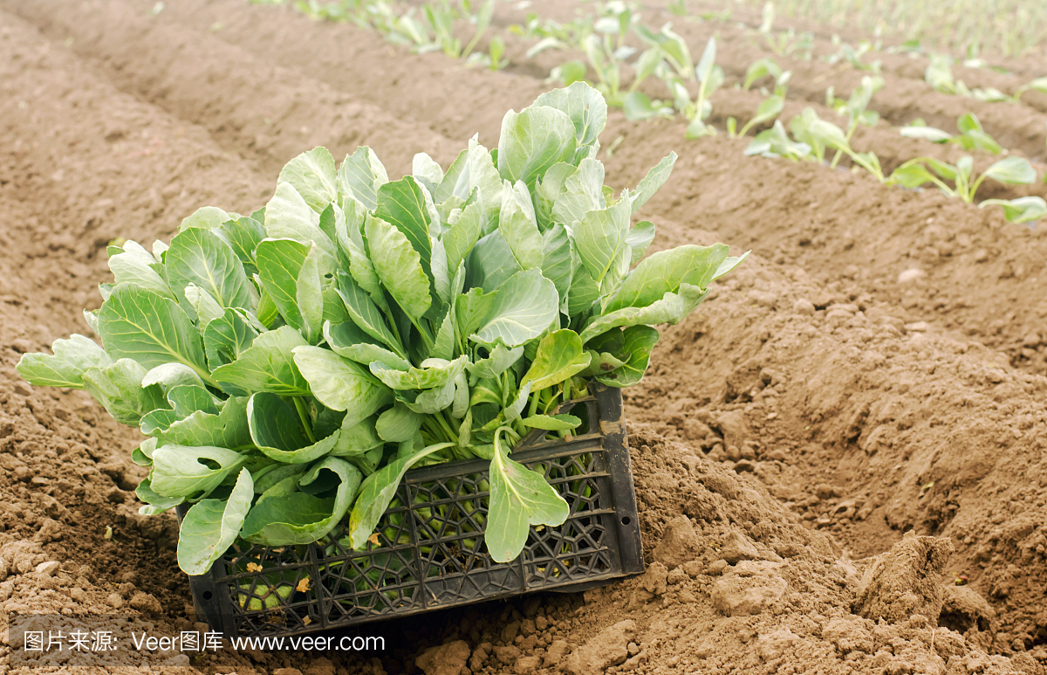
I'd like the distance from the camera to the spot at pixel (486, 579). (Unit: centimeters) About 96.4 centimeters.
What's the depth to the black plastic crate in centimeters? About 96.2 centimeters.
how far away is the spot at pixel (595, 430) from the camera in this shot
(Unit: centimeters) About 98.1 centimeters.
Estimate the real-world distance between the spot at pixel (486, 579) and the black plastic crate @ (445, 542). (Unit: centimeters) About 5.0 centimeters.
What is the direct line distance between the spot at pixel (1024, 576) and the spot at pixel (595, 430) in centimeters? About 46.3 centimeters.
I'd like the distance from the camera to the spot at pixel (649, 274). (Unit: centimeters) About 95.6 centimeters.
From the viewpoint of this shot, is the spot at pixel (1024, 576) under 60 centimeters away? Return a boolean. False
